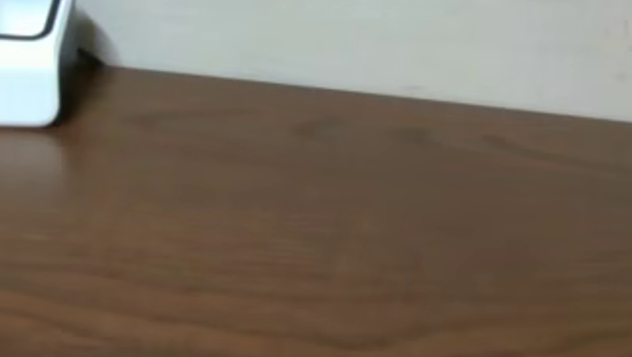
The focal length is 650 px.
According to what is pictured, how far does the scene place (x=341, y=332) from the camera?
0.338 metres

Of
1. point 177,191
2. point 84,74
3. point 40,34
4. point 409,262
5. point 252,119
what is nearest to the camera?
point 409,262

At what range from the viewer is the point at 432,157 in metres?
0.519

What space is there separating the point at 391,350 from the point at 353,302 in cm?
3.9

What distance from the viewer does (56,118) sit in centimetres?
48.7

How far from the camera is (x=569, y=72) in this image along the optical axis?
1.982 ft

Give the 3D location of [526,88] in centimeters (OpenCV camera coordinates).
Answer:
(19.9, -8.5, 61.3)

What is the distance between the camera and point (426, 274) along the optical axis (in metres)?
0.388

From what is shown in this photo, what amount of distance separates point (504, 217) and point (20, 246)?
315 millimetres

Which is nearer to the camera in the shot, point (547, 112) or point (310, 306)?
point (310, 306)

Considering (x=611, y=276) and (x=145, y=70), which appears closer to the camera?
(x=611, y=276)

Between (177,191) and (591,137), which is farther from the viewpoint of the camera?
(591,137)

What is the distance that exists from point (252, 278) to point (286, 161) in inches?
5.49

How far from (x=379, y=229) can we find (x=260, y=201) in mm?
82

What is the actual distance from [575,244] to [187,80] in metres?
0.361

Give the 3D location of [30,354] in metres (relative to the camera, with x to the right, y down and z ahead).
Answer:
(-0.136, 0.083, 0.302)

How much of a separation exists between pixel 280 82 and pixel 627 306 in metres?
0.360

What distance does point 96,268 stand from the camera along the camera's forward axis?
361 mm

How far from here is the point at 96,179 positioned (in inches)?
17.20

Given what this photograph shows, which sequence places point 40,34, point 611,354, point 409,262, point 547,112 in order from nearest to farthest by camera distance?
point 611,354 → point 409,262 → point 40,34 → point 547,112

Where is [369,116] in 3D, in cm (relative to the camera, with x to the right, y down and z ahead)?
(4.7, -5.5, 57.3)

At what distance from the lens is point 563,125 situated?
0.602 meters

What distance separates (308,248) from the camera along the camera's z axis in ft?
1.301
